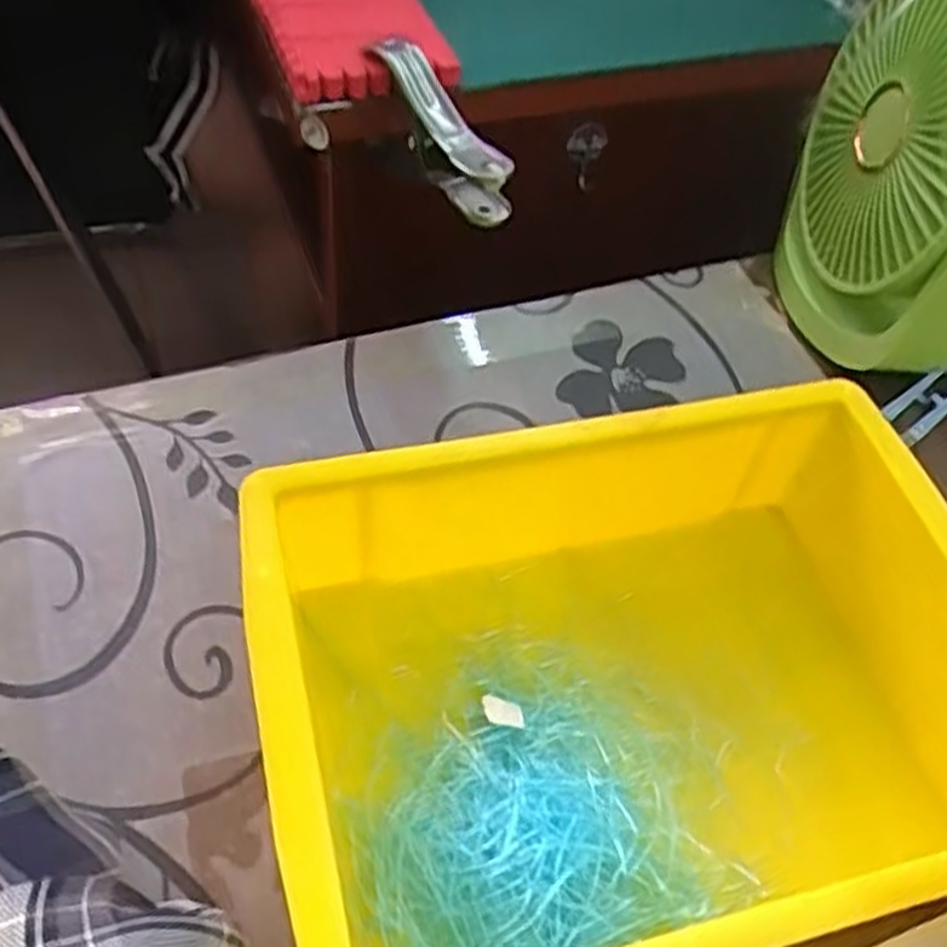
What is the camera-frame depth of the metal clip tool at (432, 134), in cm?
40.0
